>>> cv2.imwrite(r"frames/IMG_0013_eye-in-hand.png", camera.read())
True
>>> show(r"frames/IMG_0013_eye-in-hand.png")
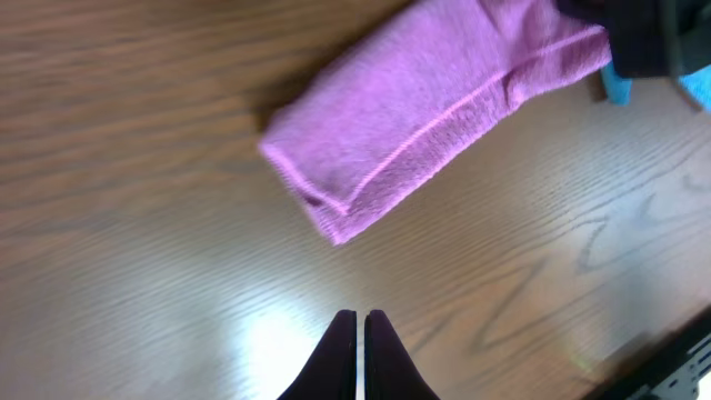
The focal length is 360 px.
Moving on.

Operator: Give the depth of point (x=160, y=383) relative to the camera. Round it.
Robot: Approximately 23cm
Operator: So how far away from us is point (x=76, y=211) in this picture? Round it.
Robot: Approximately 20cm
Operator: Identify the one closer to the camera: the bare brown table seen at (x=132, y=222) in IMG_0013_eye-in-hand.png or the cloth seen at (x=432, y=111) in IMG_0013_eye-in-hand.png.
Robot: The bare brown table
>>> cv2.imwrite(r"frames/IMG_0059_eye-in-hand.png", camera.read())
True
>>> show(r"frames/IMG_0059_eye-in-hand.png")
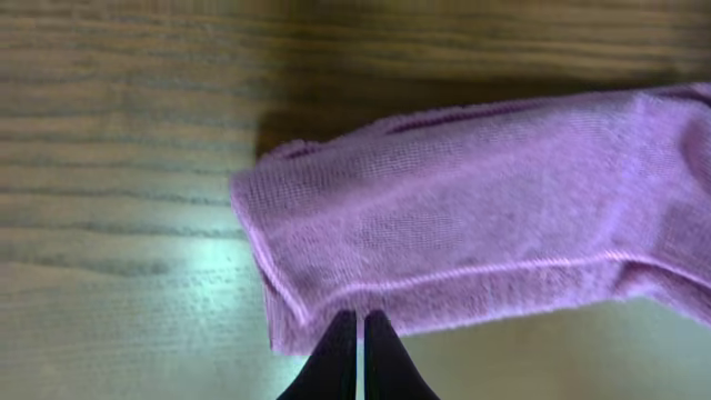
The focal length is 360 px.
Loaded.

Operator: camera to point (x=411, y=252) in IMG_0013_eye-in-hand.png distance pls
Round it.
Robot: Approximately 28cm
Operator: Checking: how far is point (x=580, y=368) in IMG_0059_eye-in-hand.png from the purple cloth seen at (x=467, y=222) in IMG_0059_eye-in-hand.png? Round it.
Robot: Approximately 14cm
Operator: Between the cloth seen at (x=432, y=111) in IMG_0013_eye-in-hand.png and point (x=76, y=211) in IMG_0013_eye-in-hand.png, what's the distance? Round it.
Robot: Approximately 23cm
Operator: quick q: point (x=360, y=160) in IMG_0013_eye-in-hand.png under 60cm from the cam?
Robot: Yes
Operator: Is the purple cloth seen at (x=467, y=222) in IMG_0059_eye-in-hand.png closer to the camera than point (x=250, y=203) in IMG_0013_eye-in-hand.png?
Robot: Yes
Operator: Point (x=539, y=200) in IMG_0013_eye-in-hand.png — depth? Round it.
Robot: Approximately 32cm
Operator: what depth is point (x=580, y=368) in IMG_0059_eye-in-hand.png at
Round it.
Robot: Approximately 22cm
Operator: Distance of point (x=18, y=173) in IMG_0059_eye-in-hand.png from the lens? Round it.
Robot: Approximately 14cm
